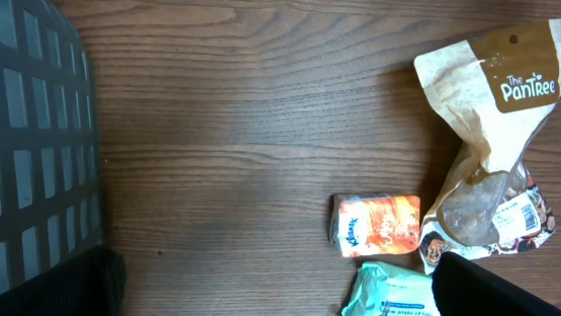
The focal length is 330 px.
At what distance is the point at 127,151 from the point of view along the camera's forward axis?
0.29 metres

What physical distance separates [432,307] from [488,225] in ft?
0.30

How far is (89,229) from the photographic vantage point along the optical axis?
0.23m

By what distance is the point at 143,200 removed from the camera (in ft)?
0.96

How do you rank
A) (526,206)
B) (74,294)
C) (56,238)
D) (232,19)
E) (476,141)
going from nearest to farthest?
(74,294) < (56,238) < (476,141) < (232,19) < (526,206)

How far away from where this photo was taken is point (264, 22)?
0.970 ft

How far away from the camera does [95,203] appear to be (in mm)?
248

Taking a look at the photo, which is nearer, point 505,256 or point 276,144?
point 276,144

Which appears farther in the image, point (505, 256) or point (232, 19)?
point (505, 256)

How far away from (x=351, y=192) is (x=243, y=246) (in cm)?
11.4

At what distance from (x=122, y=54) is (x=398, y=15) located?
25.7 centimetres

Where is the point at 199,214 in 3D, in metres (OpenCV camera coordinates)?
(-0.074, 0.051, 0.301)

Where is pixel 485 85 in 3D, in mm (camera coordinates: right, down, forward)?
(155, -55, 247)

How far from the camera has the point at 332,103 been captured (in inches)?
12.13

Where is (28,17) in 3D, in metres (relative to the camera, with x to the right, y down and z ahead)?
(-0.128, -0.071, 0.161)

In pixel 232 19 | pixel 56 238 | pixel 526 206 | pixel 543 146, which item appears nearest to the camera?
pixel 56 238

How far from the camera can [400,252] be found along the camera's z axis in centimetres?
29.9

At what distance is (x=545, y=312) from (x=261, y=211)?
254mm

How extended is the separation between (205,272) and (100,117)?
0.552 feet

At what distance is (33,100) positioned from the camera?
162mm

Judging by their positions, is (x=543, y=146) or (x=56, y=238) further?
(x=543, y=146)

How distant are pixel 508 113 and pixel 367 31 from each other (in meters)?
0.14

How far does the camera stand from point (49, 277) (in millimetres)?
71
